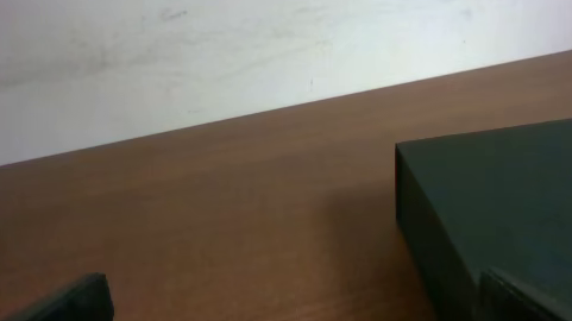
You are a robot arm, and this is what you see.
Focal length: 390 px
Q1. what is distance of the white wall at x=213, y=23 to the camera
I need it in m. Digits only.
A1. 0.557

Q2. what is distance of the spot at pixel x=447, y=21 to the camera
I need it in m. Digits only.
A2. 0.611

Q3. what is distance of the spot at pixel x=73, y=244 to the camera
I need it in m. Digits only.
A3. 0.409

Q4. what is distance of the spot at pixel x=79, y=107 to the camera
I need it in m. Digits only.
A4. 0.583

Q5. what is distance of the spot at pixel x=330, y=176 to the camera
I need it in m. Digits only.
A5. 0.444

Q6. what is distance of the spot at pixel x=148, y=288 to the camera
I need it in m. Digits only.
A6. 0.340

